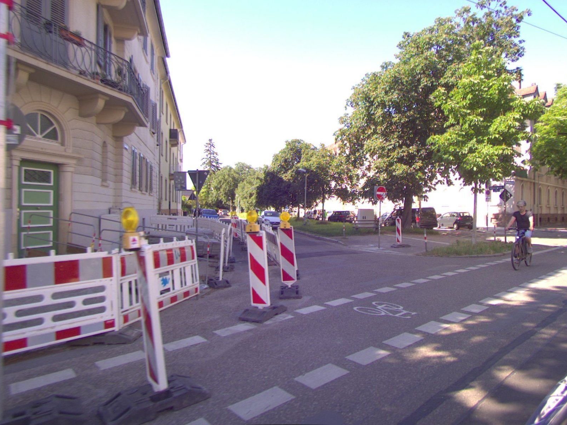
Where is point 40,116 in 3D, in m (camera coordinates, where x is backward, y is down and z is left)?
(-8.94, -2.33, 6.14)

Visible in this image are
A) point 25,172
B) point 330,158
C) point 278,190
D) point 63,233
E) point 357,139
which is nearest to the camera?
point 63,233

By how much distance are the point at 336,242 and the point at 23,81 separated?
16020 mm

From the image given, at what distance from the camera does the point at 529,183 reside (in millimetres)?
30614

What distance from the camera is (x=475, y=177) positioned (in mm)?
13518

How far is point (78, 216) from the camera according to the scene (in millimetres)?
9648

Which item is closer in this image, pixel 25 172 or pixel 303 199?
pixel 25 172

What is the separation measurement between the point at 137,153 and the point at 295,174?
1816 centimetres

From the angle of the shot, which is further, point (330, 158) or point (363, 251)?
point (330, 158)

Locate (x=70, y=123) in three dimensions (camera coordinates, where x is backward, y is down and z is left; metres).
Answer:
(-9.43, -2.28, 5.68)

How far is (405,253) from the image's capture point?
43.6ft

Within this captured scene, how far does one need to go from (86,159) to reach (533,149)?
30099 mm

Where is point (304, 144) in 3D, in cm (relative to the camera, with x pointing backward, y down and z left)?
(-3970, -742, -242)

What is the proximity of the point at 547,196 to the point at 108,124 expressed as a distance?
38.7 m

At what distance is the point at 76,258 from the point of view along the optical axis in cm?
889

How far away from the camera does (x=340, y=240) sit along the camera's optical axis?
17.5 metres

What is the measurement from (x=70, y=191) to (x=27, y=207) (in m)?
1.07

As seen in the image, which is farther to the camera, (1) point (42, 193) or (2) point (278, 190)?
(2) point (278, 190)

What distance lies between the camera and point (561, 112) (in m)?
25.9

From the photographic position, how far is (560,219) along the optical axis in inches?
1478

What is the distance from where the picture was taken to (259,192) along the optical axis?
49.0 m

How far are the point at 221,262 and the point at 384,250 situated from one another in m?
7.77

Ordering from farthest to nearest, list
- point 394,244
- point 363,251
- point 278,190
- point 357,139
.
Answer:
point 278,190, point 357,139, point 394,244, point 363,251
